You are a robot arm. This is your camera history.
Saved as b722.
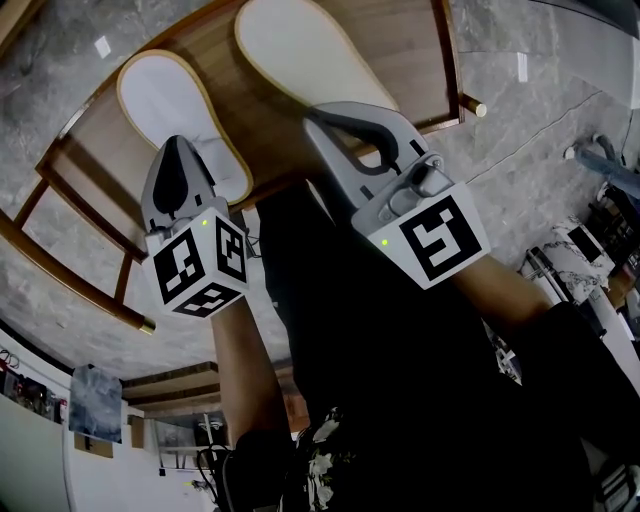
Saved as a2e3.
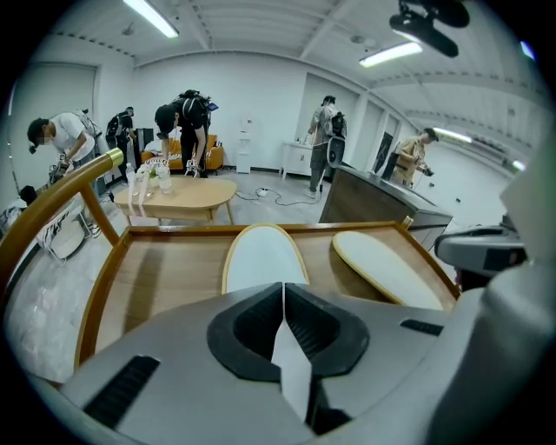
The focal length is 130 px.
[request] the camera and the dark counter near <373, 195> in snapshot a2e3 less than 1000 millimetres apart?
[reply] Yes
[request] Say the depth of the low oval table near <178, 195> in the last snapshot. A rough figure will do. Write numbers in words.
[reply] Six hundred ninety-eight millimetres
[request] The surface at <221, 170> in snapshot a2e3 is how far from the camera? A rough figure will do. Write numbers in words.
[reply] Two thousand five hundred seventy-seven millimetres
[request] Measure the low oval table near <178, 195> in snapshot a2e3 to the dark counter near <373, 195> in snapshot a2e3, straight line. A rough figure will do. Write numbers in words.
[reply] One thousand thirty-eight millimetres
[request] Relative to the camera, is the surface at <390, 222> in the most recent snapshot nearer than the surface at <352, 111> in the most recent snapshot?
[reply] Yes
